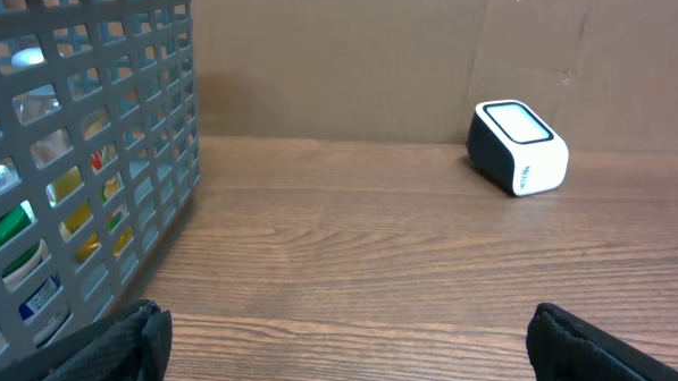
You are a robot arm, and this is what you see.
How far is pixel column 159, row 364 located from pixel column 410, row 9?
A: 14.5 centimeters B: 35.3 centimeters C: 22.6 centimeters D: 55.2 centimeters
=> D: 55.2 centimeters
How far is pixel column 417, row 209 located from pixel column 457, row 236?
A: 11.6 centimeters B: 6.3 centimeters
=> B: 6.3 centimeters
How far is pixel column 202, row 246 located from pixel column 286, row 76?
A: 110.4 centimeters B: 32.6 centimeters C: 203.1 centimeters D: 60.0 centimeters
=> B: 32.6 centimeters
